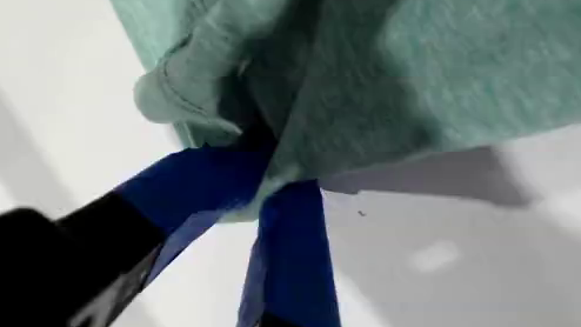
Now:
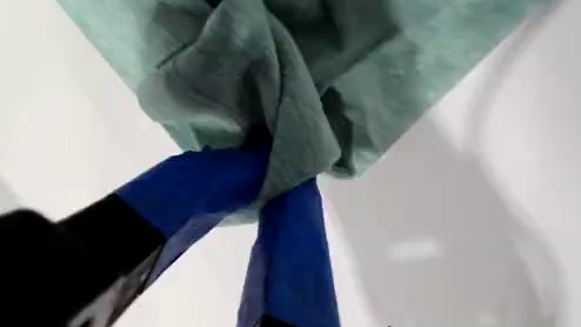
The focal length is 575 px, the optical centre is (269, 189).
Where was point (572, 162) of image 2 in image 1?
out of view
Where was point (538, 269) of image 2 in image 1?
out of view
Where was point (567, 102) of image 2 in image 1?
out of view
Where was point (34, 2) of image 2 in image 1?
out of view
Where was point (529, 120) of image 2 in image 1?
out of view
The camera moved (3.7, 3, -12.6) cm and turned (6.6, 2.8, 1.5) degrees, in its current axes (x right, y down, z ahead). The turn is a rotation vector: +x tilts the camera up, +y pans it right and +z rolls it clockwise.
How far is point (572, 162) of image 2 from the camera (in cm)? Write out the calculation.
Same point in image 1: out of view, so can't triangulate
Estimated depth ≈ 17.1 cm
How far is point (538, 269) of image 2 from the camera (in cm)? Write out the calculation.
Same point in image 1: out of view, so can't triangulate
Estimated depth ≈ 19.3 cm
